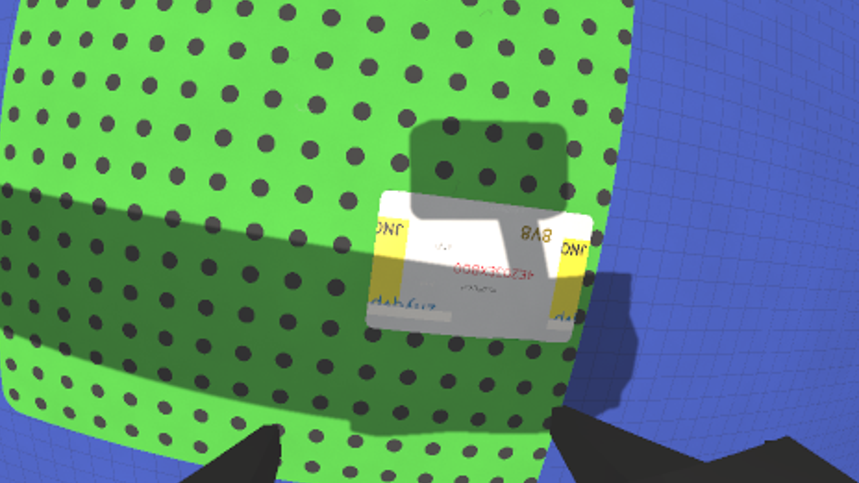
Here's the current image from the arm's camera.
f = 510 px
Left or right: which way must the jaws travel to line up with the card near 476,269?
Right
If you want to line up with the spot at pixel 298,395, is it a left or a right move?
Left
Tell me whether the card near 476,269 is above or below the gripper axis in the wrist view, and how far.
Up by 1.3 inches
